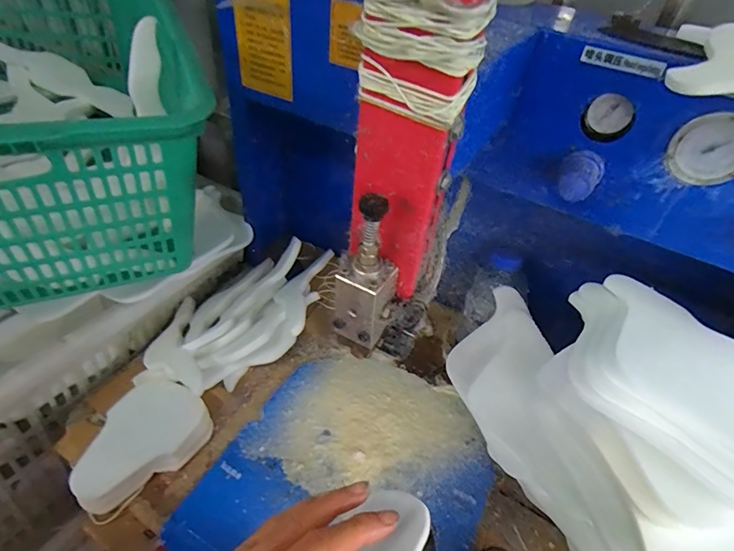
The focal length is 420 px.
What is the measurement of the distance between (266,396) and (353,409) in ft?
0.39

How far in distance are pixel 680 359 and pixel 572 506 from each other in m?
0.18

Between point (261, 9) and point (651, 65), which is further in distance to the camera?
point (261, 9)

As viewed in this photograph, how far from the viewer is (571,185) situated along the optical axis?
36.4 centimetres

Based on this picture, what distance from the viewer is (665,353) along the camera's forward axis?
411 mm

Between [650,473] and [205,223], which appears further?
[205,223]

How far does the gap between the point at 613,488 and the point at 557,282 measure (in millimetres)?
288

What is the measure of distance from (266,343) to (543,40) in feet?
1.52

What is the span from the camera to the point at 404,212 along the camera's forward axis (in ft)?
0.94

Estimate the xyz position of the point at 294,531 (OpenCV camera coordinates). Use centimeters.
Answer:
(-4.5, 15.8, 26.2)

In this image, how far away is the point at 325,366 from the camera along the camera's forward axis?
0.61 meters

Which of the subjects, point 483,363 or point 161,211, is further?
point 483,363

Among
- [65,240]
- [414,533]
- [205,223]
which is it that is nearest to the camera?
[414,533]

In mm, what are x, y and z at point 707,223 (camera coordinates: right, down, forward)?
(295, -45, 367)

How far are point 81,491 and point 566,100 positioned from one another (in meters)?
0.61

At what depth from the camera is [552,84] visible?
369mm

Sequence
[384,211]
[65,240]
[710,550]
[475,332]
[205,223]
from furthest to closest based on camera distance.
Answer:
[205,223], [475,332], [65,240], [710,550], [384,211]

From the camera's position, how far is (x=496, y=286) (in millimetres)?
567

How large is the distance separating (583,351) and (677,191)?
0.17 meters

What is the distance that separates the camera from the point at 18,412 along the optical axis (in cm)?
51.4

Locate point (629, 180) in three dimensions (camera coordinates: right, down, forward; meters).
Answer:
(0.232, -0.084, 0.375)

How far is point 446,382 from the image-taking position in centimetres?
61.5

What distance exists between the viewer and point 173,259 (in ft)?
1.71
